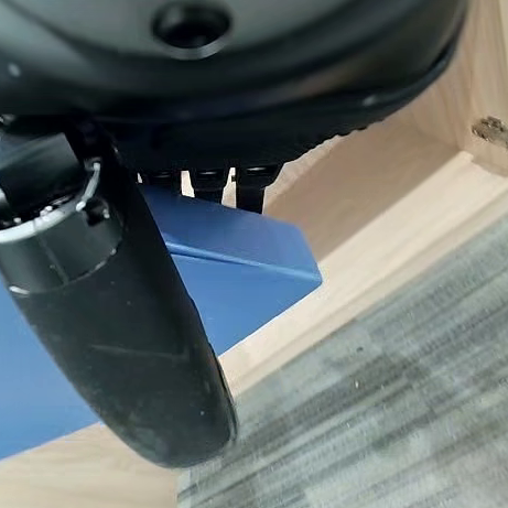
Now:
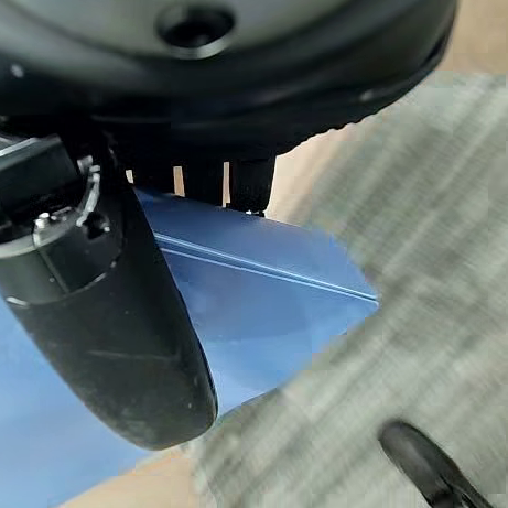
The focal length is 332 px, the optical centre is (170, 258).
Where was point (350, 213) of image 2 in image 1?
[438, 339]
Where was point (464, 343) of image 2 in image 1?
out of view
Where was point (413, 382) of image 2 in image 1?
out of view
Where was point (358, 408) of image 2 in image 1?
out of view
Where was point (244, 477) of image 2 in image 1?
out of view
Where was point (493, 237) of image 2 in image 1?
out of view
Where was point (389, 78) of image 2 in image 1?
on the gripper
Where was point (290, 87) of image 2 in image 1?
on the gripper
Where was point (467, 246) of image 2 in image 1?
out of view
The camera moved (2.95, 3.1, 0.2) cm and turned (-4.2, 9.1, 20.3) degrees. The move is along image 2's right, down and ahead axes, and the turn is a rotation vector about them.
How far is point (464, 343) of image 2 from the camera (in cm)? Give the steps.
In image 1: out of view, so can't triangulate
Estimated depth ≈ 50.9 cm
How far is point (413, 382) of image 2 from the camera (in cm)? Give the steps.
In image 1: out of view, so can't triangulate
Estimated depth ≈ 54.7 cm
